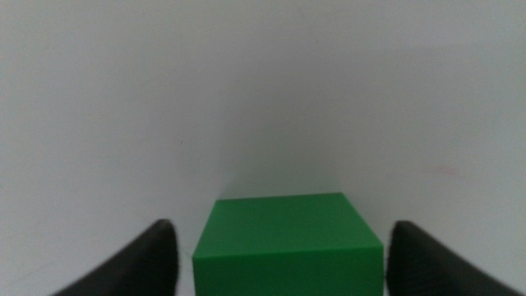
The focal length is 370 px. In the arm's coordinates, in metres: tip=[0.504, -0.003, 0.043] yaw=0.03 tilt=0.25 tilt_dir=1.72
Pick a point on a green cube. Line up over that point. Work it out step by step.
Green cube: at (291, 246)
Spot straight below the gripper: (284, 246)
Offset right in the picture ≈ 0.001 m
Offset up in the picture ≈ 0.005 m
Picture right, in the arm's axes = (cos(yaw), sin(yaw)) = (cos(0.03), sin(0.03)) = (1.000, 0.030)
Picture up, in the arm's axes = (-sin(yaw), cos(yaw)) = (-0.030, 1.000)
Move = offset right * picture right + offset up * picture up = 0.001 * (1.000, 0.030) + 0.005 * (-0.030, 1.000) = (0.001, 0.005) m
Goal = tip + move = (0.504, -0.003) + (0.001, 0.005) = (0.505, 0.002) m
Distance to move = sqrt(0.001^2 + 0.005^2) = 0.005 m
Lined up already (within 0.02 m)? 0.005 < 0.02, so yes
